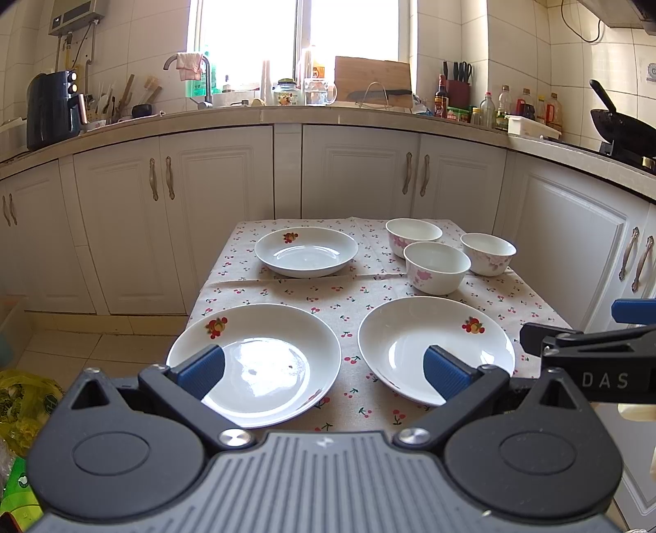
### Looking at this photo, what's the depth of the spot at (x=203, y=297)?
438 millimeters.

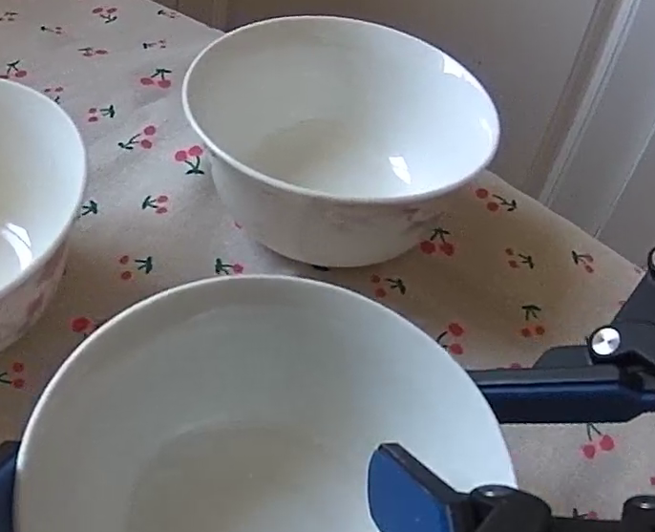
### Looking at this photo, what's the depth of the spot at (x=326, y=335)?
167 millimeters.

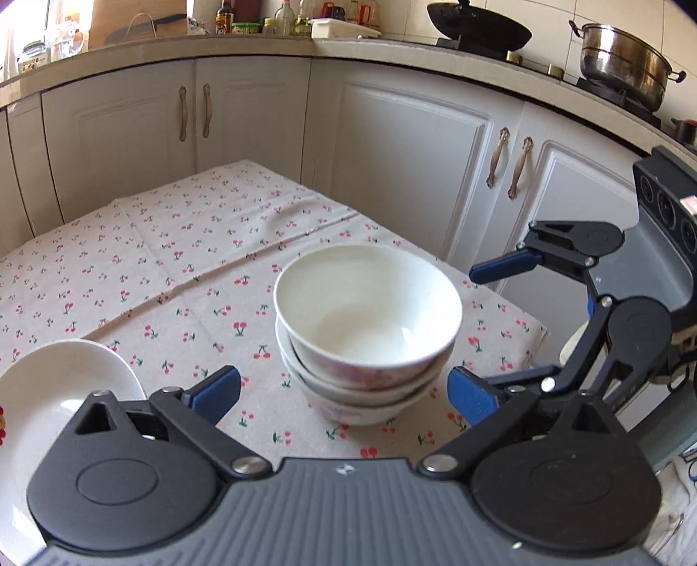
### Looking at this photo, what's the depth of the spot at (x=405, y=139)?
730 millimeters.

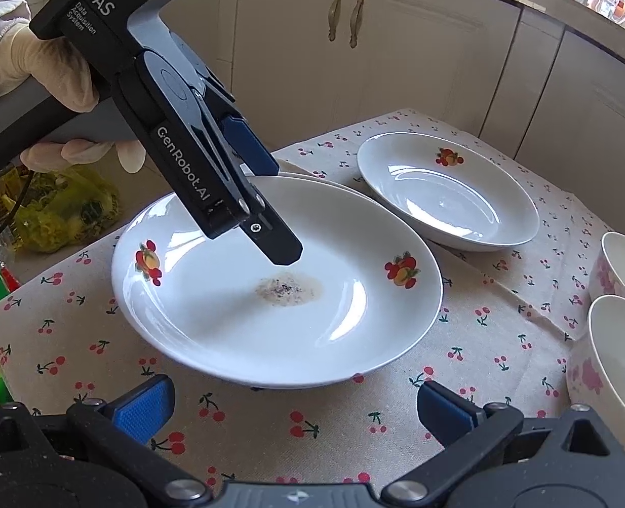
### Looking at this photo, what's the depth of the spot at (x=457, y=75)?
668 millimeters.

